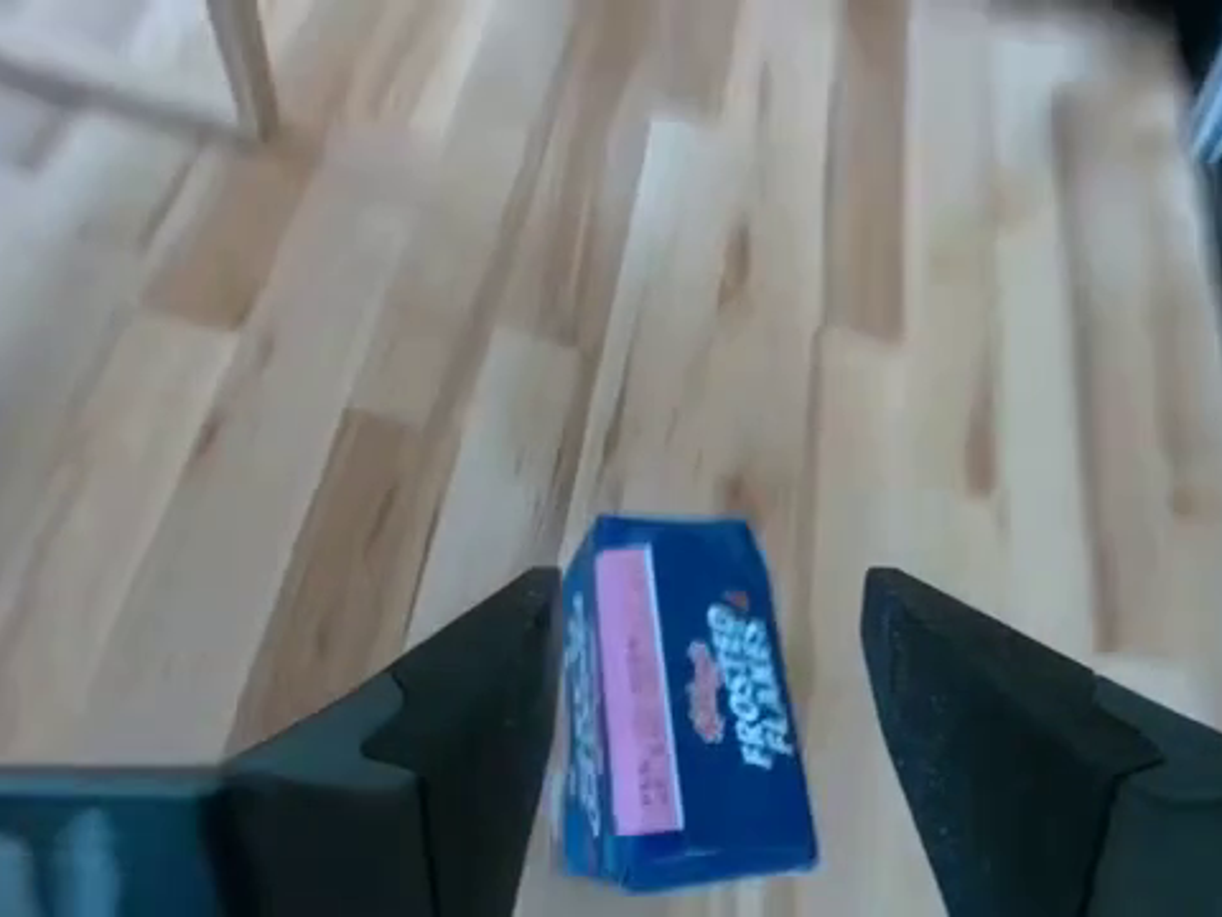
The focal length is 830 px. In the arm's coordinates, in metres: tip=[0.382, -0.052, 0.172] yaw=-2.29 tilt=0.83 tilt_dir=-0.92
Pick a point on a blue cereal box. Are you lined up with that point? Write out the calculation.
Blue cereal box: pixel (686, 813)
Where the gripper would land, going straight down: (639, 694)
Error right in the picture ≈ 0.008 m
Error up in the picture ≈ -0.022 m
Picture right, in the arm's axes = (cos(yaw), sin(yaw)) = (cos(-2.29), sin(-2.29)) = (-0.659, -0.752)
Picture up, in the arm's axes = (-sin(yaw), cos(yaw)) = (0.752, -0.659)
Move = error right · picture right + error up · picture up = 0.008 · (-0.659, -0.752) + (-0.022) · (0.752, -0.659) = (-0.022, 0.008) m
Target = tip + move = (0.382, -0.052) + (-0.022, 0.008) = (0.360, -0.044) m
Distance to move = √((-0.022)² + 0.008²) = 0.023 m
Lined up (within 0.02 m)? 0.023 ≥ 0.02, so no
